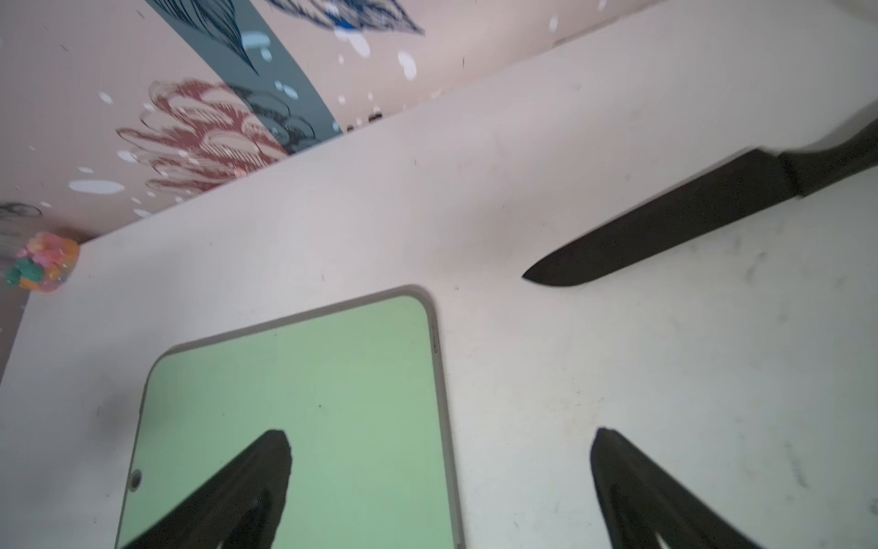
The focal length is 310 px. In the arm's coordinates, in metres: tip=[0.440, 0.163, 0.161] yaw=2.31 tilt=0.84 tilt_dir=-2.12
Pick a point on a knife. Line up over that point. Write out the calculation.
Knife: pixel (757, 180)
Spot straight below the gripper: (498, 414)
Error right in the image ≈ 0.198 m
Error up in the image ≈ 0.155 m
Image right, in the arm's axes = (cos(yaw), sin(yaw)) = (cos(2.31), sin(2.31)) = (-0.674, 0.739)
Image up, in the arm's axes = (-sin(yaw), cos(yaw)) = (-0.739, -0.674)
Move = error right * image right + error up * image up = 0.198 * (-0.674, 0.739) + 0.155 * (-0.739, -0.674) = (-0.248, 0.042) m
Goal = tip + move = (0.440, 0.163) + (-0.248, 0.042) = (0.192, 0.205) m
Distance to move = sqrt((-0.248)^2 + 0.042^2) = 0.252 m
Lined up before the move (within 0.02 m)? 0.252 >= 0.02, so no
